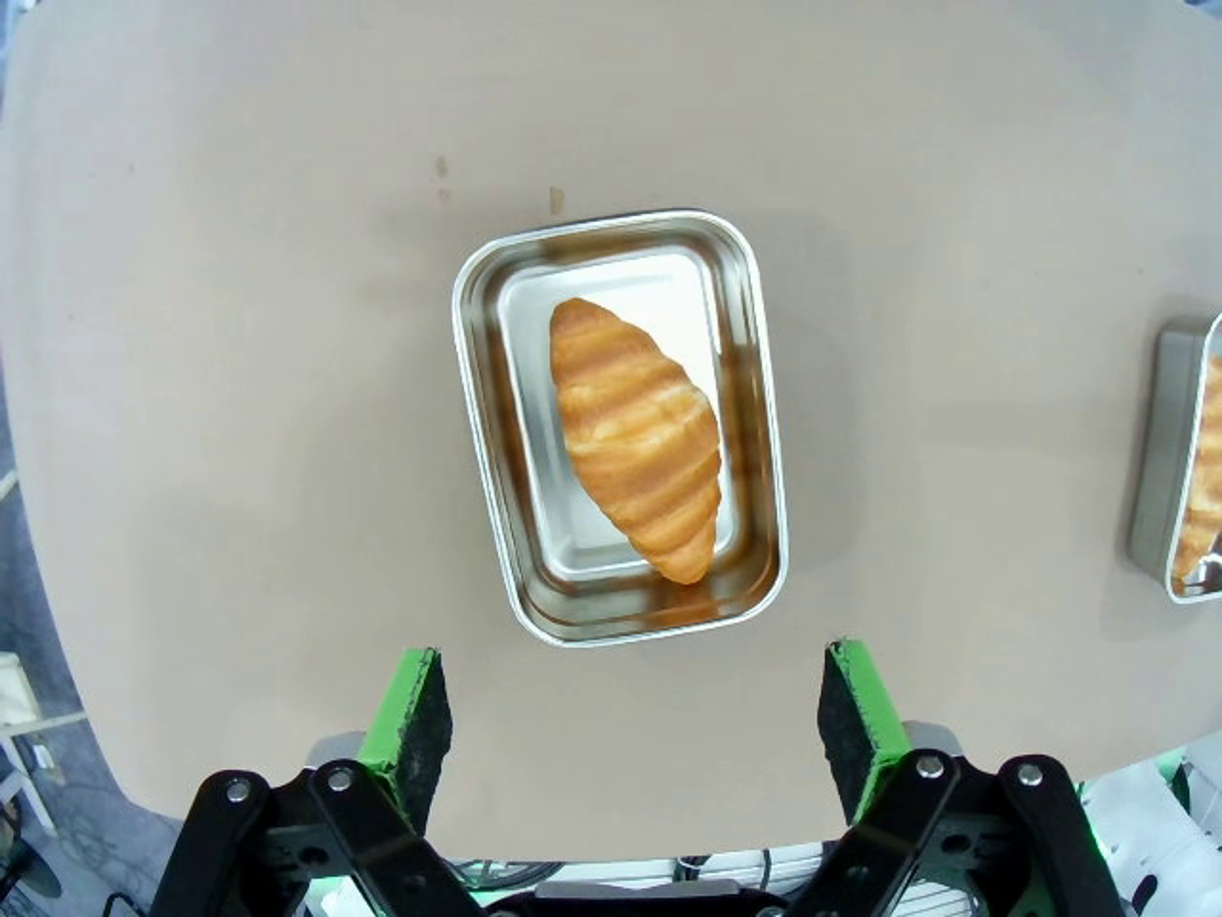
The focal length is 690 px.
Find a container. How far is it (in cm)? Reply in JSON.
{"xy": [676, 272], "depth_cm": 32.0}
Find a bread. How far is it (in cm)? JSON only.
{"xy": [638, 425], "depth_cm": 29.6}
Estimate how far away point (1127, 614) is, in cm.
37.7
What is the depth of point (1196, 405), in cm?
28.8
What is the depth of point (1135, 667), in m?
0.390
